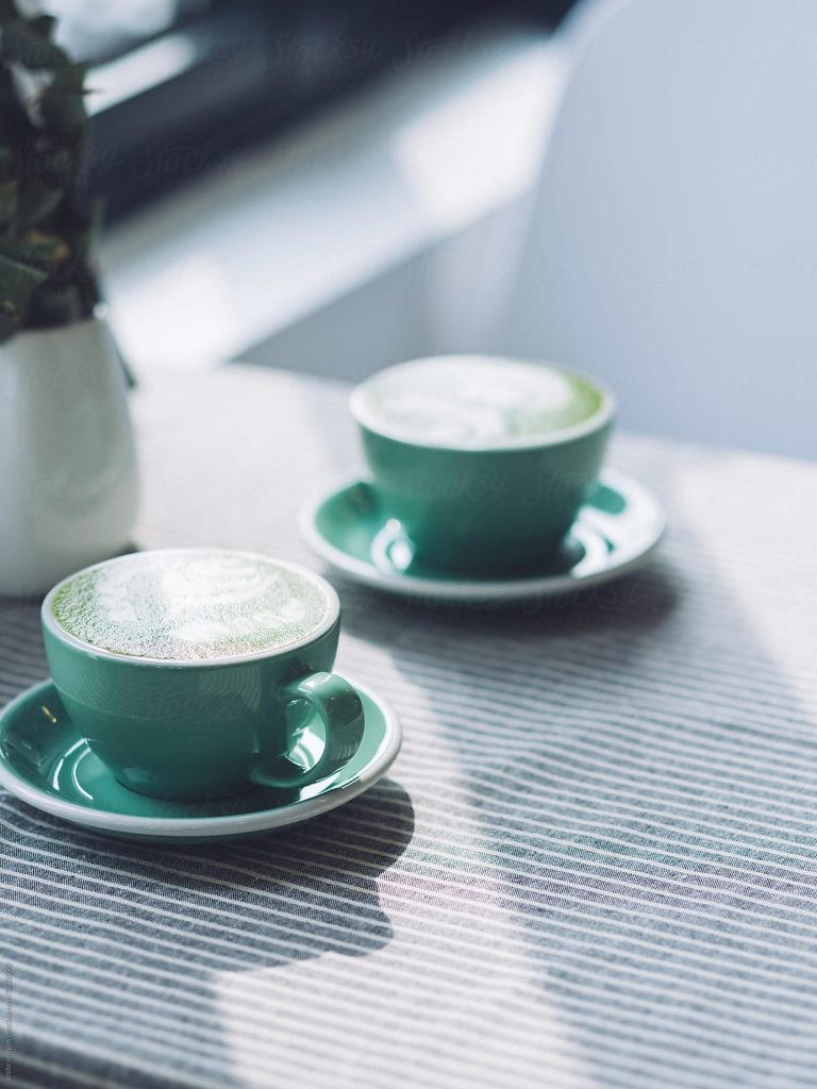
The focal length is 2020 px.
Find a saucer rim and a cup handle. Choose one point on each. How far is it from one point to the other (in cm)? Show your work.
Saucer rim: at (481, 584), depth ≈ 82.9 cm
Cup handle: at (334, 727), depth ≈ 64.5 cm
Gap across the image ≈ 6.8 cm
Depth gap = 82.9 − 64.5 = 18.4 cm
Distance = √(gap across the image² + depth gap²) = √(6.8² + 18.4²) = 19.6 cm
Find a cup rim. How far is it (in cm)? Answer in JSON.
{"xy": [190, 662], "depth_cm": 63.5}
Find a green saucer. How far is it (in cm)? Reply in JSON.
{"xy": [398, 566], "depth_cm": 86.9}
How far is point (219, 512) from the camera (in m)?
0.941
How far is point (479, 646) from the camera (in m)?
0.817
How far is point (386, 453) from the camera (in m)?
0.838
